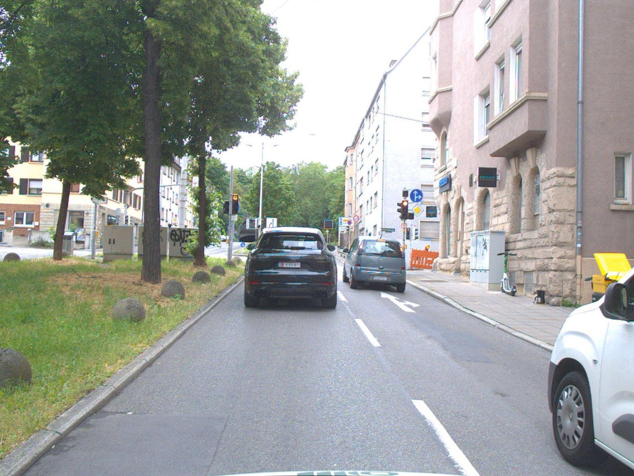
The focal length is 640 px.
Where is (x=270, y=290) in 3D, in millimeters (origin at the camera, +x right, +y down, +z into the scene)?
(-940, 1013, 12927)

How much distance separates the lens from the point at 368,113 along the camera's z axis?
62.3 metres

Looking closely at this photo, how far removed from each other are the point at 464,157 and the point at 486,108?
259 cm

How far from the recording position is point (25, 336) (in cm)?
736

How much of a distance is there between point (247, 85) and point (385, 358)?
8459mm

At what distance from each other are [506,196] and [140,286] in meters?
12.4

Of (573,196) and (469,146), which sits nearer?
(573,196)

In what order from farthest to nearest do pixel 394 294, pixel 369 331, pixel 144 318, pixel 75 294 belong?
pixel 394 294
pixel 75 294
pixel 369 331
pixel 144 318

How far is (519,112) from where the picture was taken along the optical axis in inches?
713

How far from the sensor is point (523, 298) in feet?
57.2

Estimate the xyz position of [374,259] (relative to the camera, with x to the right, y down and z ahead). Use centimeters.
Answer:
(174, 62, 1932)

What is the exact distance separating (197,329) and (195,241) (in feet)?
50.6

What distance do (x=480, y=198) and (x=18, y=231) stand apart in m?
51.3

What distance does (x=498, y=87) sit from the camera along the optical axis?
20.4 metres

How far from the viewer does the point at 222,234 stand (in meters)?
23.3

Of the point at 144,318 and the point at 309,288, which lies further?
the point at 309,288

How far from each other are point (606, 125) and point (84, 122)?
13014 mm

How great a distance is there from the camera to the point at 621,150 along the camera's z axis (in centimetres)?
1660

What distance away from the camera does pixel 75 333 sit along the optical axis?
773 cm

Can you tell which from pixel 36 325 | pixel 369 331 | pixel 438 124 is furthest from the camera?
pixel 438 124

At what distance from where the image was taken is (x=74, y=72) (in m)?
14.1

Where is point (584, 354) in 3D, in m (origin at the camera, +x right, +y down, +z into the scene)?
(1.96, 0.81, 4.70)

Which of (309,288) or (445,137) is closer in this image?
(309,288)
